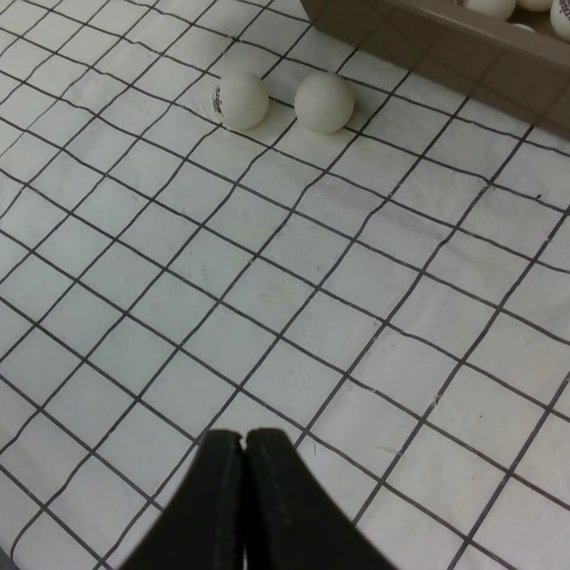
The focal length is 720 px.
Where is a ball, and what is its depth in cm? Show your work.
Location: (322, 101)
Opposite edges: (314, 131), (333, 74)
Apparent span = √((333 - 314)² + (131 - 74)²) = 60 px
True span ≈ 3.9 cm
Depth = focal length × true span / apparent span = 720 × 3.9 / 60 = 46.8 cm
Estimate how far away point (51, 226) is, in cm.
52.7
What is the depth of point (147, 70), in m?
0.598
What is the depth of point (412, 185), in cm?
46.7
